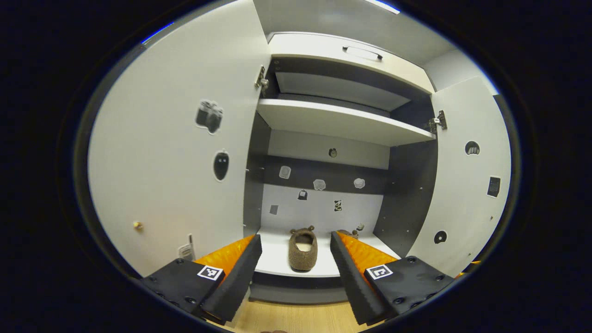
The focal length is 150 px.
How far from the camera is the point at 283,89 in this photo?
1.661ft

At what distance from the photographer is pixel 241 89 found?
0.204m

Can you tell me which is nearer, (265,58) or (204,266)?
(204,266)

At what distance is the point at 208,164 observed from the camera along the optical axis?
0.164m

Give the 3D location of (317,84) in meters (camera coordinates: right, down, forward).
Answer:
(0.079, -0.334, 0.441)

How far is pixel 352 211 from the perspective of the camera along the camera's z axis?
1.860ft

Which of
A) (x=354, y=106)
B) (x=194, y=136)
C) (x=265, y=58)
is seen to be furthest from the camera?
(x=354, y=106)

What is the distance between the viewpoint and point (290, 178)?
579mm

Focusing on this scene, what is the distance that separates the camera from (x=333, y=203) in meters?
0.571

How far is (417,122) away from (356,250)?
54.4cm

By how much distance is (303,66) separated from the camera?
1.089 feet

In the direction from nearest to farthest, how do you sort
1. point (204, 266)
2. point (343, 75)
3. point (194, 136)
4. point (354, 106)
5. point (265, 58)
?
1. point (204, 266)
2. point (194, 136)
3. point (265, 58)
4. point (343, 75)
5. point (354, 106)

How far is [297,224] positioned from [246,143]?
452 millimetres

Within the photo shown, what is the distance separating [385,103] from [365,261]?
24.38 inches

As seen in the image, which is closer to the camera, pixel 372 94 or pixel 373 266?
pixel 373 266

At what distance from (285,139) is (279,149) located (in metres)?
0.051

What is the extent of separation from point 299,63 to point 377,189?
60.6 cm

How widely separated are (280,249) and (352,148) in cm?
51.2

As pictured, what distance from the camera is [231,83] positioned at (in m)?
0.167

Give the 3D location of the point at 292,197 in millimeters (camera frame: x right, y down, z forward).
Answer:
(-10, 130, 579)

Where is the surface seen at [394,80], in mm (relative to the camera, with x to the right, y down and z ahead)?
(302, -304, 294)

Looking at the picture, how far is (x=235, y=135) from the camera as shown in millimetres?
228
